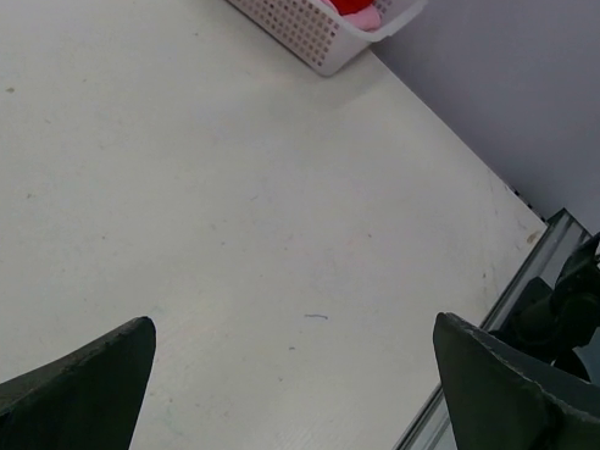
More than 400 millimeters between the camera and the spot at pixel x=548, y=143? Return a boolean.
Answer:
true
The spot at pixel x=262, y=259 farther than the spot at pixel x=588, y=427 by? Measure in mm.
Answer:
I'd say 410 millimeters.
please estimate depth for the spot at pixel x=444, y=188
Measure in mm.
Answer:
That's 665 millimeters.
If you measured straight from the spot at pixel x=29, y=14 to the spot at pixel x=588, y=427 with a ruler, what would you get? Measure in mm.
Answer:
It's about 633 millimeters.
